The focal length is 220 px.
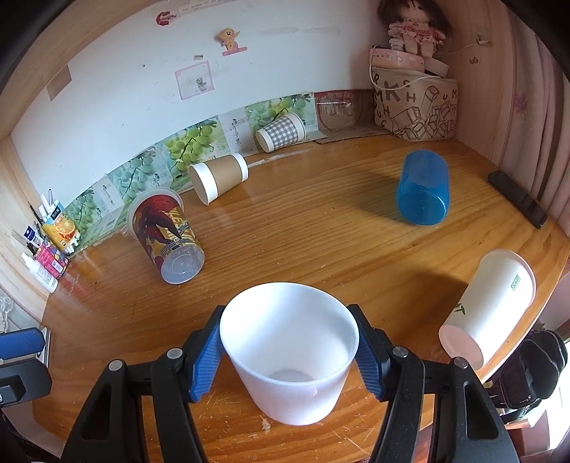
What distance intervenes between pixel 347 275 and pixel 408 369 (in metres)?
0.150

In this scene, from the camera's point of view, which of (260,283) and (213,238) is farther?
(213,238)

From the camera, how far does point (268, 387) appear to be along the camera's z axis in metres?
0.075

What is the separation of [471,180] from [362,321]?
379 millimetres

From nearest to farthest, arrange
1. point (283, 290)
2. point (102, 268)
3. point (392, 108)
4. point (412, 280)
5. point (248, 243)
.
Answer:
point (283, 290) → point (412, 280) → point (248, 243) → point (102, 268) → point (392, 108)

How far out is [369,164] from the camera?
0.338 m

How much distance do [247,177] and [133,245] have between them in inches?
9.34

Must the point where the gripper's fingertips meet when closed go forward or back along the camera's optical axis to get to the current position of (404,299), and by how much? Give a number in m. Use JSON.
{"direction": "forward", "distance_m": 0.051}

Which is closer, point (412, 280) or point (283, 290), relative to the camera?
point (283, 290)

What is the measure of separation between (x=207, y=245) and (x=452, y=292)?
0.953 ft

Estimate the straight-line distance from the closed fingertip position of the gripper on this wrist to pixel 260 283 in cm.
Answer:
9.7

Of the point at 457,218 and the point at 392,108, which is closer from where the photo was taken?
the point at 457,218

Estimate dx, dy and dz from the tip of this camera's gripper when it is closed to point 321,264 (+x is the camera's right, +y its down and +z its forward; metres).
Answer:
(0.033, -0.023, 0.094)

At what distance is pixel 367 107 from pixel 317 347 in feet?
1.847

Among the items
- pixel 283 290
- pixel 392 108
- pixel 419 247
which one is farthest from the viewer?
pixel 392 108

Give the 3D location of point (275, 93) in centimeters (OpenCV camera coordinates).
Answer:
(-2.8, -33.5, 37.8)

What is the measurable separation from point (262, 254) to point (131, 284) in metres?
0.201

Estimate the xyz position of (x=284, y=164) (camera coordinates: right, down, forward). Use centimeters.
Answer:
(-0.6, -15.9, 37.8)

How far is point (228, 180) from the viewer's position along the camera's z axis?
0.319 meters

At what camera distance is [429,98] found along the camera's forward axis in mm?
308

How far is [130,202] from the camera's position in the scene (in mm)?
437

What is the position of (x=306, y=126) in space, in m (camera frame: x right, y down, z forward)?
(0.043, -0.291, 0.450)

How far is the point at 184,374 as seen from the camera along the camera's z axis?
0.066 meters

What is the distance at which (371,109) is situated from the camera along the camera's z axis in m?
0.447

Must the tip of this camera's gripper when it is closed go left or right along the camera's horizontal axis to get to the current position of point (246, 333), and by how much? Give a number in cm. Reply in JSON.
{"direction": "left", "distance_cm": 2.3}

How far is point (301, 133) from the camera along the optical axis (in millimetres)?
398

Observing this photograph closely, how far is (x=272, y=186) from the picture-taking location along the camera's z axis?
335mm
